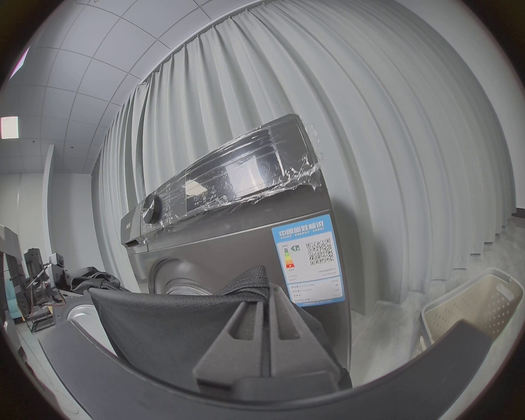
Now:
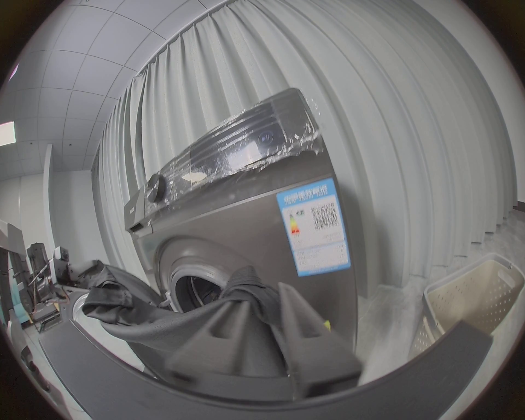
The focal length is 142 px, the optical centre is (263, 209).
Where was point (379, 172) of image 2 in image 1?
[378, 188]
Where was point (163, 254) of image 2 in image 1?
[158, 273]
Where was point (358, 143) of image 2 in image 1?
[356, 160]
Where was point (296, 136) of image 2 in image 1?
[293, 170]
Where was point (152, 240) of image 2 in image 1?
[147, 258]
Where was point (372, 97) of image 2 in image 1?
[370, 113]
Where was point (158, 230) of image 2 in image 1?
[153, 250]
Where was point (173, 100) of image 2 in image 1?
[175, 111]
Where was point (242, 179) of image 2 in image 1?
[237, 210]
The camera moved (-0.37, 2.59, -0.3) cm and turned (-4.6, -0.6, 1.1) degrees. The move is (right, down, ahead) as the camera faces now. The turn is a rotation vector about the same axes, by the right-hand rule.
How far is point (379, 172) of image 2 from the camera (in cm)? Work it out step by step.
Match in image 1: (378, 188)
Lens distortion: too large to triangulate
Depth by eye: about 57.5 cm
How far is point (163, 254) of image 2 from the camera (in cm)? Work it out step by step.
Match in image 1: (158, 273)
Lens distortion: too large to triangulate
Depth by eye: about 30.0 cm
